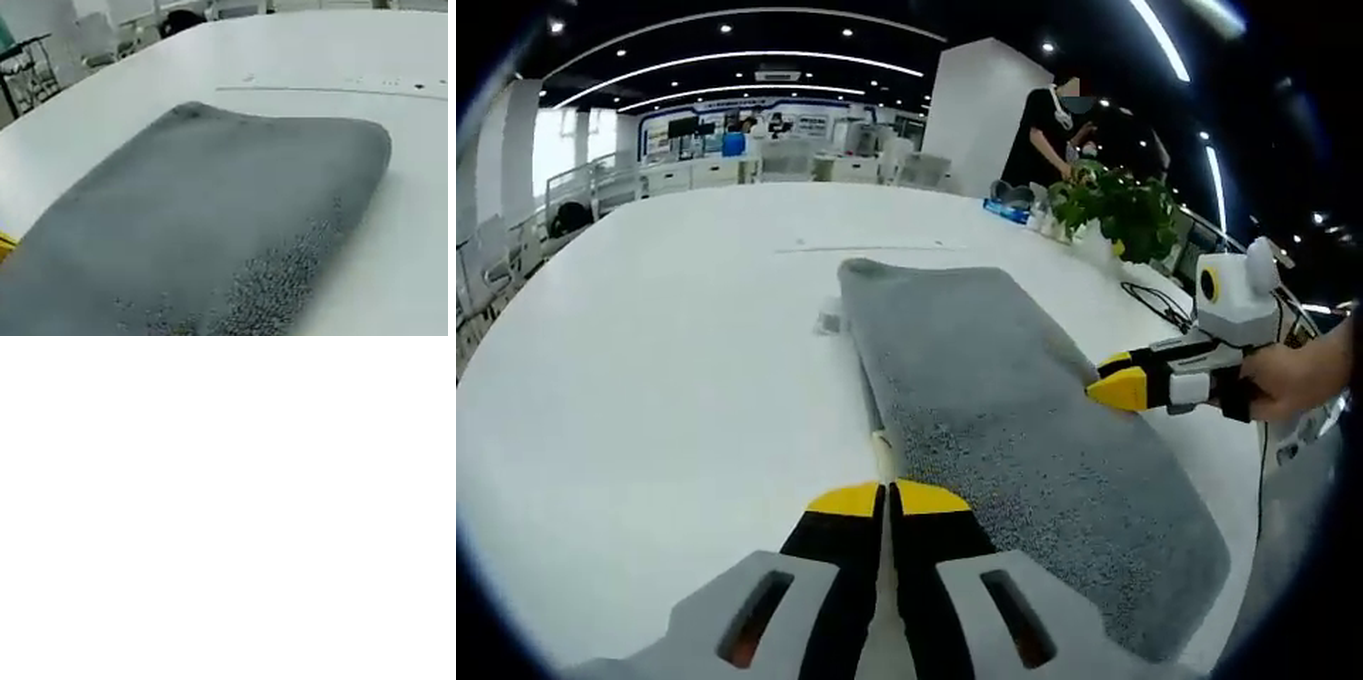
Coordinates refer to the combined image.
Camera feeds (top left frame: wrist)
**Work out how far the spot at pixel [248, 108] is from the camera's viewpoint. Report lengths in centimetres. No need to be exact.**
Approximately 33 cm

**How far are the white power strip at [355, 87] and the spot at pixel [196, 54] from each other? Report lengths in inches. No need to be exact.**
Approximately 15 in

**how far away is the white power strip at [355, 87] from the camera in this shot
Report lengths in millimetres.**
Approximately 325 mm

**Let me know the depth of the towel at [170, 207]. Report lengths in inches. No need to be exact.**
Approximately 7 in

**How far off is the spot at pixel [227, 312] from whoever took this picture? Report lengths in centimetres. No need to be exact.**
Approximately 12 cm

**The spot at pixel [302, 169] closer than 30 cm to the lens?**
Yes

